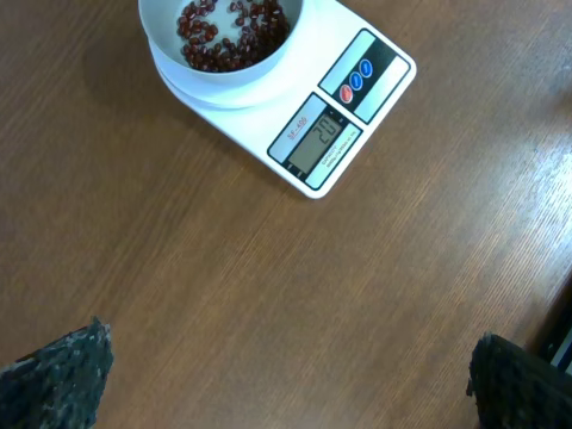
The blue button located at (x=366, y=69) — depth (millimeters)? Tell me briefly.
Around 338 mm.
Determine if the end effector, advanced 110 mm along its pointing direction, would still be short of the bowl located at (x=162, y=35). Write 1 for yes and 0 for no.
1
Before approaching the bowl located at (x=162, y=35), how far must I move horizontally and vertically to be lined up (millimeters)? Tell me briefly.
104 mm left and 66 mm up, then it's aligned.
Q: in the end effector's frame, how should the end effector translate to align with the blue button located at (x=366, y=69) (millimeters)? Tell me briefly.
Adjust 60 mm right and 38 mm up.
